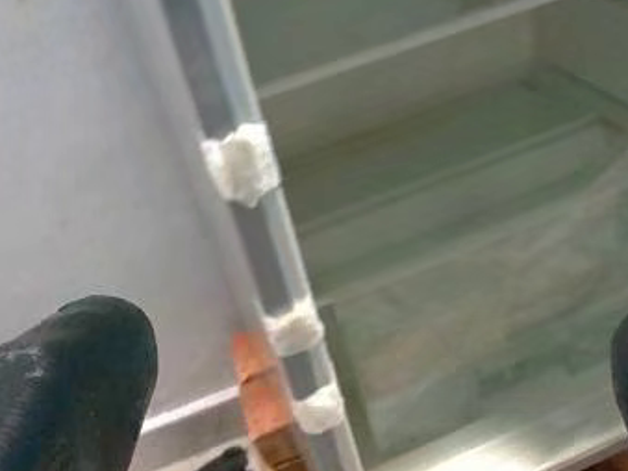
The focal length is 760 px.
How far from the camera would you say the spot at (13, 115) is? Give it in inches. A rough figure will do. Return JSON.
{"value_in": 31}
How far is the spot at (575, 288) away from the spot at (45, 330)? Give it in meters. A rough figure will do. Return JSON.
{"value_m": 0.67}
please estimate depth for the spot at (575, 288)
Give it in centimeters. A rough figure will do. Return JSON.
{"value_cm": 69}
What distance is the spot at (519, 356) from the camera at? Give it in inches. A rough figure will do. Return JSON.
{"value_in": 28}
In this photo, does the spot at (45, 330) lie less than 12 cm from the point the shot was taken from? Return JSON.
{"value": true}
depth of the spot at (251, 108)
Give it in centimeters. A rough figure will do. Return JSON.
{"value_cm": 41}
